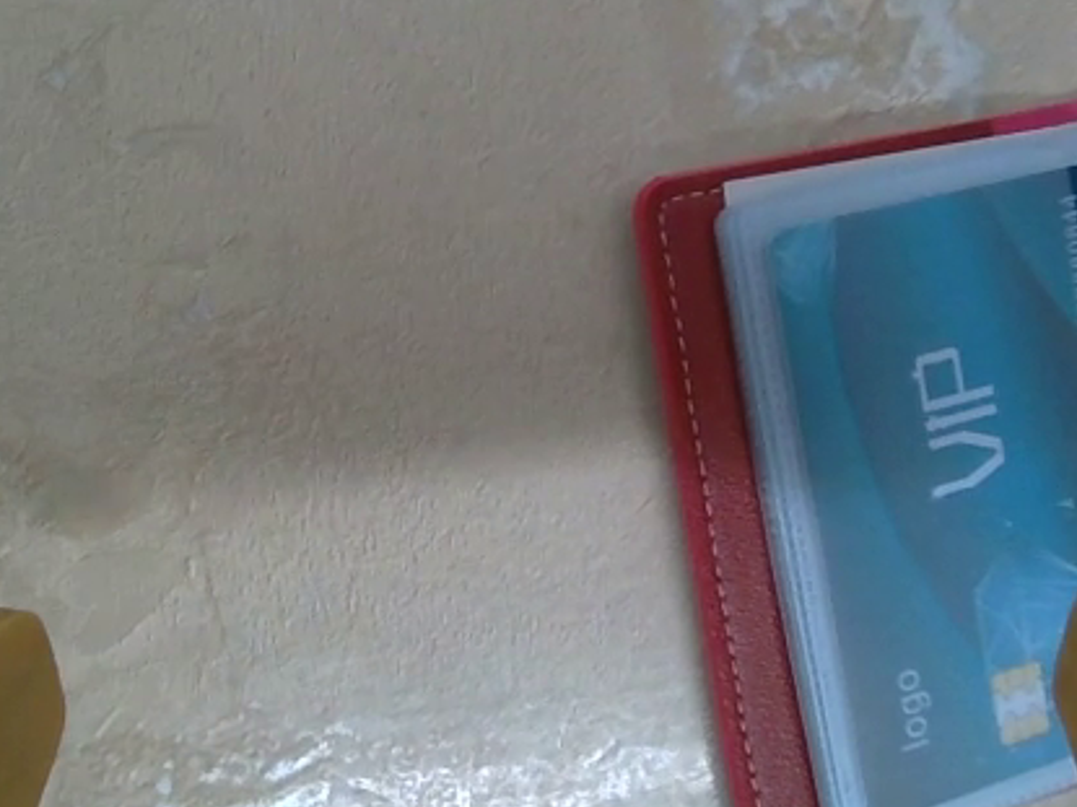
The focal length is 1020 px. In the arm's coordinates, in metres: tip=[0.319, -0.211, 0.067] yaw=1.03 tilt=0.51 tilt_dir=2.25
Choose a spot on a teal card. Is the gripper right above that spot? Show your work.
Teal card: at (964, 463)
Where the gripper would land: (478, 521)
Gap right in the image: about 0.067 m
Gap up in the image: about 0.009 m
Image right, in the arm's axes = (cos(yaw), sin(yaw)) = (cos(1.03), sin(1.03)) = (0.515, 0.857)
Image up, in the arm's axes = (-sin(yaw), cos(yaw)) = (-0.857, 0.515)
Move = gap right * image right + gap up * image up = 0.067 * (0.515, 0.857) + 0.009 * (-0.857, 0.515) = (0.027, 0.062) m
New position = tip + move = (0.319, -0.211) + (0.027, 0.062) = (0.346, -0.149) m
Distance to move = sqrt(0.027^2 + 0.062^2) = 0.068 m
Lined up (within 0.02 m)? 0.068 >= 0.02, so no
